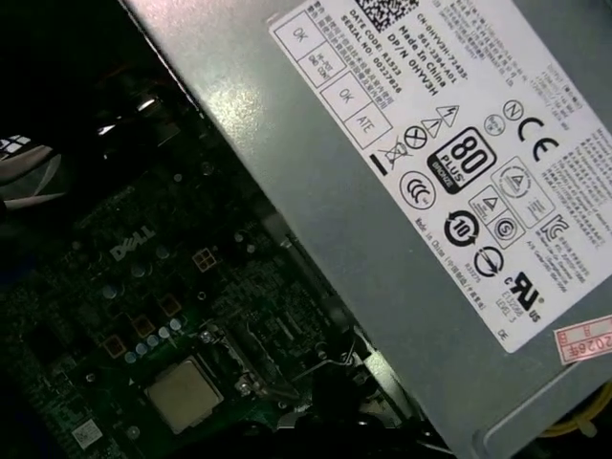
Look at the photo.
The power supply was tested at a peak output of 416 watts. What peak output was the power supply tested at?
The power supply was tested at a peak output of 416 watts.
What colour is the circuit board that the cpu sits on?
The circuit board is green.
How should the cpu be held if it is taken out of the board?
By its edges only
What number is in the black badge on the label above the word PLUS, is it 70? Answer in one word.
80
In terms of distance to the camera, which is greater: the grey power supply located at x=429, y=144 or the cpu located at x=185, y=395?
the cpu
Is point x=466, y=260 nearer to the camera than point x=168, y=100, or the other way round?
point x=466, y=260
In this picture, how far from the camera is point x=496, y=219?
2.9 inches
